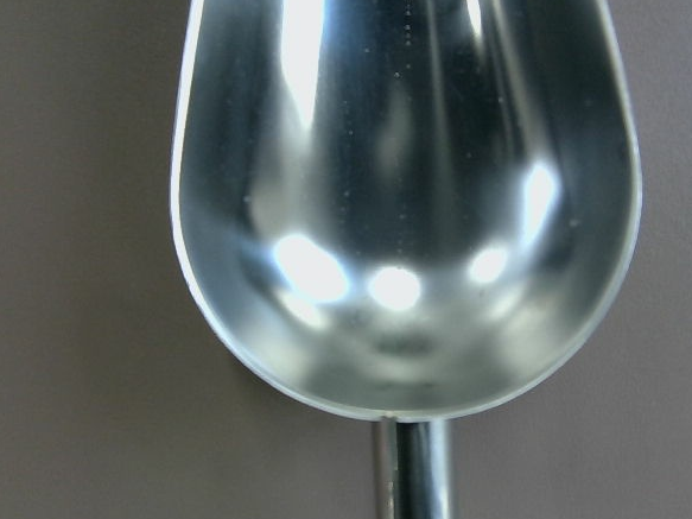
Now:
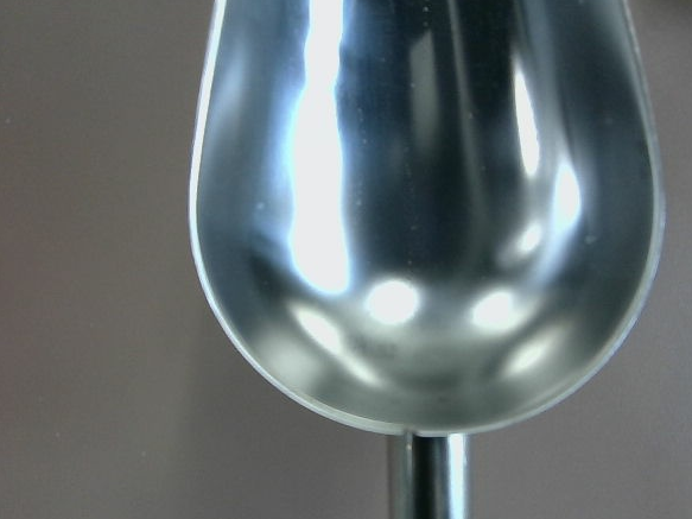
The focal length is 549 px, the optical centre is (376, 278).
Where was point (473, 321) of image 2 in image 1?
moved
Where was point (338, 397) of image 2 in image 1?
moved
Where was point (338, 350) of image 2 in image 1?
moved
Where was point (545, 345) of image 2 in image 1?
moved
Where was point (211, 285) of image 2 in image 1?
moved
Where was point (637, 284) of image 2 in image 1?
moved
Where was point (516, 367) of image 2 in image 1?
moved
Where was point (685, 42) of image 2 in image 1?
out of view
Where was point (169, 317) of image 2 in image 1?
out of view
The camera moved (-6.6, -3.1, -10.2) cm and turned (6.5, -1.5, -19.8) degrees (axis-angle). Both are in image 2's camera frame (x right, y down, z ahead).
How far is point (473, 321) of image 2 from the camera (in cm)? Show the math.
Match in image 1: it moved, so can't triangulate
Depth: about 12.8 cm
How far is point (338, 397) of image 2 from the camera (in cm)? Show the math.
Match in image 1: it moved, so can't triangulate
Depth: about 11.9 cm
